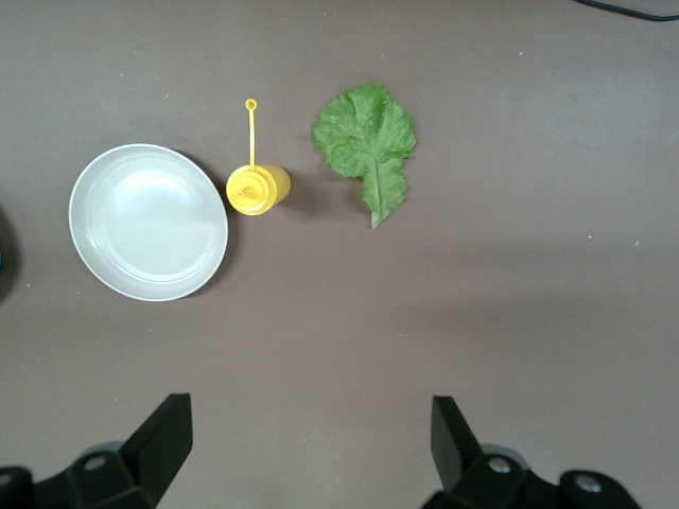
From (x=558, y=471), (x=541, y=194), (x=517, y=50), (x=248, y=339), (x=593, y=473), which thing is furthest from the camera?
(x=558, y=471)

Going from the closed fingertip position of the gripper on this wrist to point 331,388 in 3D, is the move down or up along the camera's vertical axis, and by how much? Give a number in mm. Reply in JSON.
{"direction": "down", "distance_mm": 129}

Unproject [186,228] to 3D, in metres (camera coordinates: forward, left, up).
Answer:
(0.529, 0.201, 0.036)

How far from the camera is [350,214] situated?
53.2 centimetres

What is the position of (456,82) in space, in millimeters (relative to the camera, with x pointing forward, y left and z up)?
(498, -140, 212)

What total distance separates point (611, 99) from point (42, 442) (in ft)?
2.993

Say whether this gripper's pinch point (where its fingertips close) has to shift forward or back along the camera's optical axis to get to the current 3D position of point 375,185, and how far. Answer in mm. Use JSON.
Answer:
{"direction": "forward", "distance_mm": 341}

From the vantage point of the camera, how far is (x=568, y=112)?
505mm

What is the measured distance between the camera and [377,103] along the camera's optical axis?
489mm

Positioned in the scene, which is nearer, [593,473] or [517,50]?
[593,473]

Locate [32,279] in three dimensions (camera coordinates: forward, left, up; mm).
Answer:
(550, 419, -31)

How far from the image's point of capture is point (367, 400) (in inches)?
23.16

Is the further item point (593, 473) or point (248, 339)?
point (248, 339)

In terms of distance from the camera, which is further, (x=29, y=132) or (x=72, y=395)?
(x=72, y=395)

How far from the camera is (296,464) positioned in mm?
611

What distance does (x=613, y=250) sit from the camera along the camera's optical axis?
0.542m

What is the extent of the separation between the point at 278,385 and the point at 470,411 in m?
0.280

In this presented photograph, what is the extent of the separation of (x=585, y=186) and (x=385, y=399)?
392 mm

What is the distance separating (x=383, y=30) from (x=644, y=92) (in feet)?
1.083

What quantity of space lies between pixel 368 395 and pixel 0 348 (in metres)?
0.522

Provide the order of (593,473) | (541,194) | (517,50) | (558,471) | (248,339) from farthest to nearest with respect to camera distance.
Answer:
(558,471)
(248,339)
(541,194)
(517,50)
(593,473)

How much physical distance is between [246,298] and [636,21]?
58.9 cm

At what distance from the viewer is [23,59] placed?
49.2 cm

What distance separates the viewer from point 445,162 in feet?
1.701

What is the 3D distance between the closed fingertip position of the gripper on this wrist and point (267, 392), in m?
0.453

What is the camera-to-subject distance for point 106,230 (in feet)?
1.728

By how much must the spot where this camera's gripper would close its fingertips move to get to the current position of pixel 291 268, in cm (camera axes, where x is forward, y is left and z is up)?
(38.3, 5.7, 4.3)
